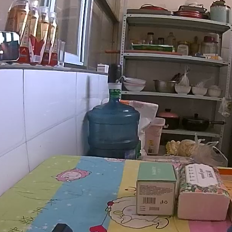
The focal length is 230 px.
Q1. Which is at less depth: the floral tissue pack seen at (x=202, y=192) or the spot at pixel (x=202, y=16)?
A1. The floral tissue pack seen at (x=202, y=192) is nearer the lens.

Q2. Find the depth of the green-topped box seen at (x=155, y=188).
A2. I'd estimate 35.3 cm.

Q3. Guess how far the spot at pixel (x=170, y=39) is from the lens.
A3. 224.5 cm, roughly.

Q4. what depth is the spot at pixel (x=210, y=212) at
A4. It's roughly 32.9 cm from the lens.

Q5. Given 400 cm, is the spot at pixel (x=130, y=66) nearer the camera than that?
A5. Yes.

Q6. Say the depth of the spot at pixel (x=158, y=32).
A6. I'd say 228.7 cm.

